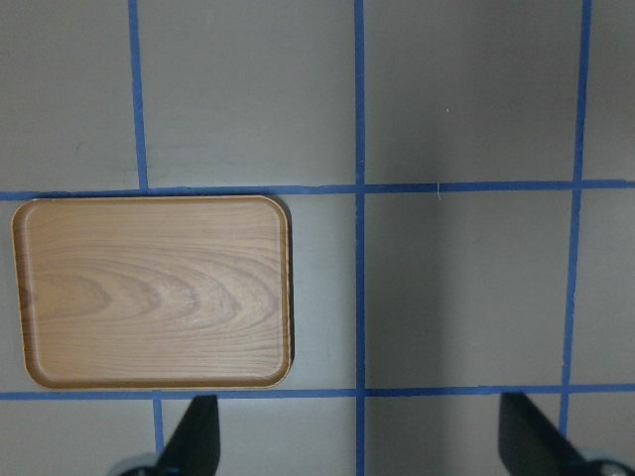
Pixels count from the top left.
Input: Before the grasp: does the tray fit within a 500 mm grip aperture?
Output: yep
